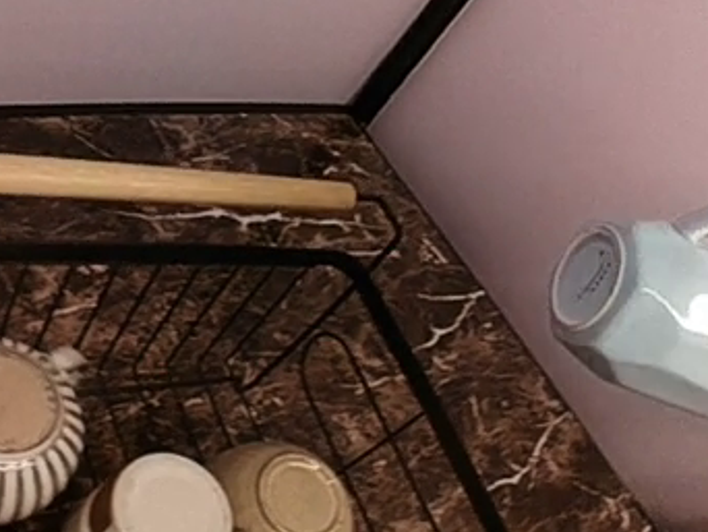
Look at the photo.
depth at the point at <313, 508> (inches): 16.0
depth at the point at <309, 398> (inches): 22.8
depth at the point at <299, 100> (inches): 35.1
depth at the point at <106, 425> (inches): 17.9
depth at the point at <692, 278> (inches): 10.5
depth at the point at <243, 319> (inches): 23.3
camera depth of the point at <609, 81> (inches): 30.3
